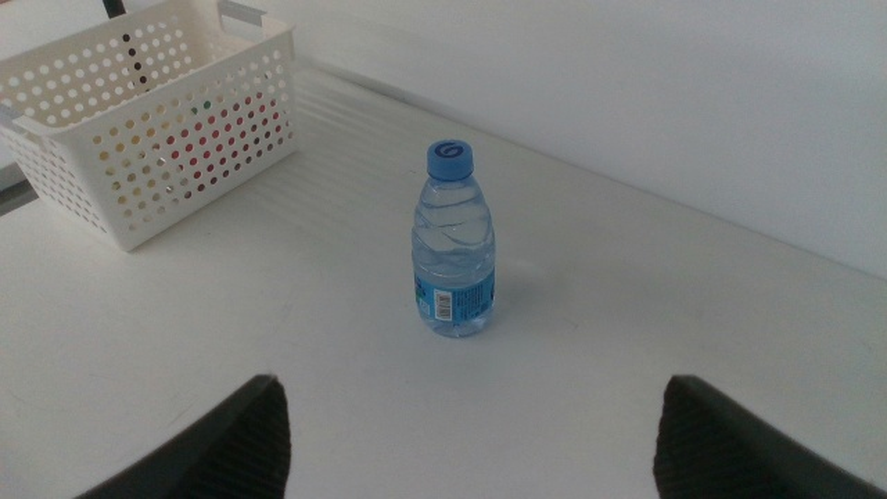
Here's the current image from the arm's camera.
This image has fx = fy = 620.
Would the bottle make it through a 1 in-wide passage? no
Tell me how far into the scene the bottle sits, measured from the camera. Give it in inches. around 17.4 in
